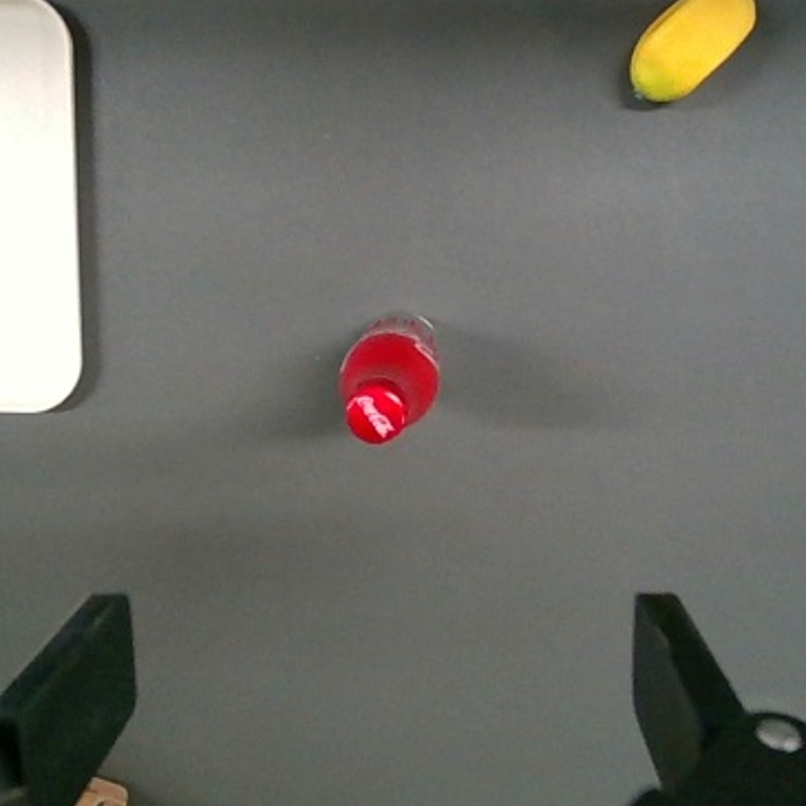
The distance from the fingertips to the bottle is 233 millimetres.
